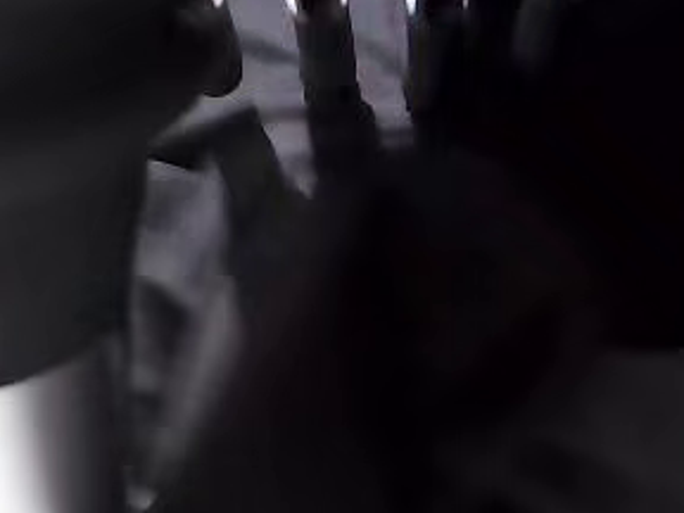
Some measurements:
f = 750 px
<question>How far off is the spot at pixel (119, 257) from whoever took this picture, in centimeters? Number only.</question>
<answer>7.1</answer>
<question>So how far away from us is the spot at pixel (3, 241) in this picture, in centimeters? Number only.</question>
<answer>6.2</answer>
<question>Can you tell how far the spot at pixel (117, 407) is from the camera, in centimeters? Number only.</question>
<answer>8.2</answer>
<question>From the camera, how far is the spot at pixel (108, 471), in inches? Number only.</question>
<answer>3.3</answer>
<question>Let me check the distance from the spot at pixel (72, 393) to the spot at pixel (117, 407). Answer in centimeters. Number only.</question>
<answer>0.8</answer>
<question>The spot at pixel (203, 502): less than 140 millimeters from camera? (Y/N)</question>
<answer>Y.</answer>
